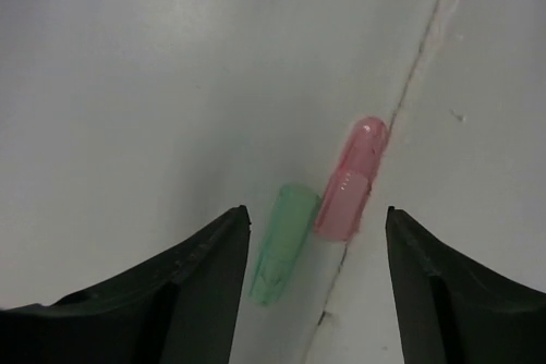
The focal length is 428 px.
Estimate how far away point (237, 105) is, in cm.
25.2
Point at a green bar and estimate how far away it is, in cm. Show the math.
Location: (283, 241)
Edge pixels: (262, 304), (304, 185)
Apparent size = sqrt((304 - 262)^2 + (304 - 185)^2) = 126 px
Actual size: about 8.7 cm
Depth = focal length * actual size / apparent size = 428 * 8.7 / 126 = 29.6 cm
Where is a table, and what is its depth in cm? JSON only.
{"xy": [147, 65], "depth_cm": 23.5}
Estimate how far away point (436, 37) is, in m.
0.271
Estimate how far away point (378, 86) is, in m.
0.271
